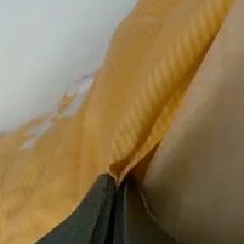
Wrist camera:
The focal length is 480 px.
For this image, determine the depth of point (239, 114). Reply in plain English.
I'd say 15.4 cm.
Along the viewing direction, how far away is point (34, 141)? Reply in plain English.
It's 34.8 cm away.
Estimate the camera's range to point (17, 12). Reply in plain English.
Close to 38.3 cm.
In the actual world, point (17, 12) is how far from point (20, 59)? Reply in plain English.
I get 3.6 cm.
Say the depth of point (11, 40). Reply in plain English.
Somewhere near 39.2 cm.
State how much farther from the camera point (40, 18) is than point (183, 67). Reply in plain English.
Close to 20.4 cm.
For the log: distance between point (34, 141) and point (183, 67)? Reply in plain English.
Around 20.1 cm, point to point.
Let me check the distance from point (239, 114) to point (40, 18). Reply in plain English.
About 25.3 cm.
